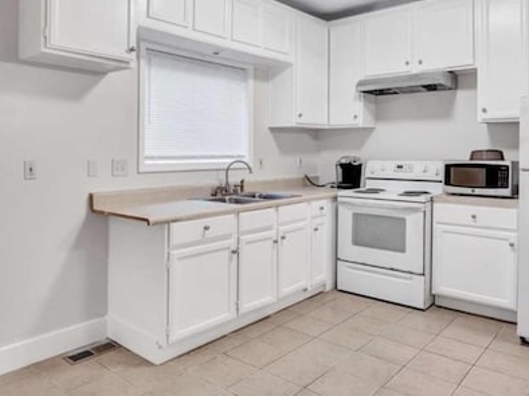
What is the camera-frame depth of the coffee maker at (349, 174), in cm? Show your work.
Edges: (349, 155), (349, 189)
Real size across the line of sight ≈ 32.2 cm
Size in pixels = 189 - 155 = 34 px
Focal length ≈ 460 px
Distance from the camera = focal length * real size / size in pixels = 460 * 32.2 / 34 = 435.6 cm
